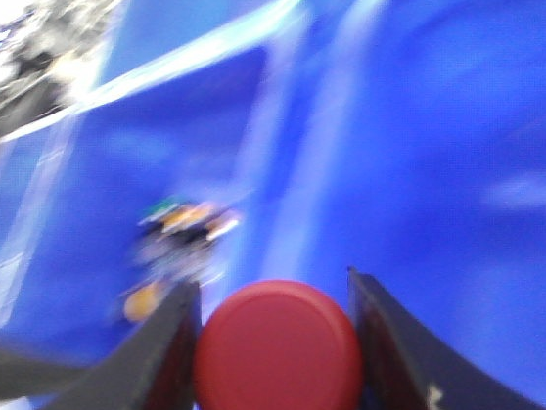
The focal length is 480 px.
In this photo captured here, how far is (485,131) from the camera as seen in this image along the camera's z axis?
0.989ft

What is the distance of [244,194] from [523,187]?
0.580 feet

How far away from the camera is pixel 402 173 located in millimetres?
257

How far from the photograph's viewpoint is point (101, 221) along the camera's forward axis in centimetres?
63.0

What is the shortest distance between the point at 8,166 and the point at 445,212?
0.891 meters

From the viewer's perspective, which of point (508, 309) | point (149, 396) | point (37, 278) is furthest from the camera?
point (37, 278)

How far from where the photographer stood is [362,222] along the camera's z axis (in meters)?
0.239

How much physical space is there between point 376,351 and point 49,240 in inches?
22.70

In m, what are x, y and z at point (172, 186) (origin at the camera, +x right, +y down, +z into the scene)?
(-0.135, -0.025, 0.646)

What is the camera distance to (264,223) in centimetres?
27.1

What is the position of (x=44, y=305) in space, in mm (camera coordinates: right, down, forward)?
(-276, 121, 589)

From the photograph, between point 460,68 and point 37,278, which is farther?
point 37,278

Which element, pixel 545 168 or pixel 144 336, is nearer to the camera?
pixel 144 336

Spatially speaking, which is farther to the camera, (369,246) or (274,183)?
(274,183)

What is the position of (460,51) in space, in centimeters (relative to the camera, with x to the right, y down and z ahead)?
(9.8, -8.0, 24.9)

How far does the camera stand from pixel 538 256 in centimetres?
28.4

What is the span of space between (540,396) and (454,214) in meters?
0.106

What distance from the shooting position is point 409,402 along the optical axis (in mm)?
75

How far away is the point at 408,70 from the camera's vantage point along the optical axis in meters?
0.247

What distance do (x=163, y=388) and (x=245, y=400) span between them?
1.8 cm

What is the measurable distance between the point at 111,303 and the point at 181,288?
22.64 inches

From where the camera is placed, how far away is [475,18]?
0.222 metres

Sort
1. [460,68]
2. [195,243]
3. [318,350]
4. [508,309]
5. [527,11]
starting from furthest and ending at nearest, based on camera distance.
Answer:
1. [195,243]
2. [508,309]
3. [460,68]
4. [527,11]
5. [318,350]
